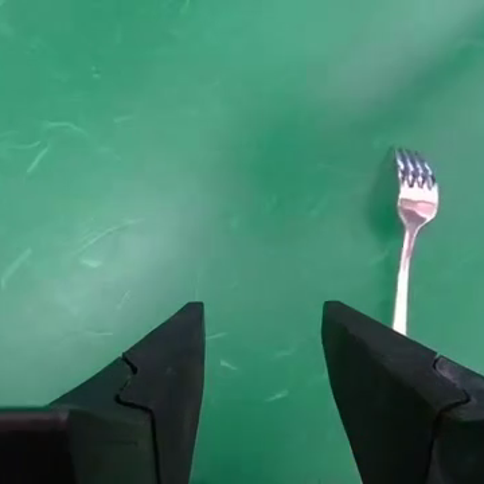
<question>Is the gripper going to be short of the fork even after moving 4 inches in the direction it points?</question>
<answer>Yep.</answer>
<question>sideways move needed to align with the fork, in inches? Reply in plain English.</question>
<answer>5 inches to the right or so.</answer>
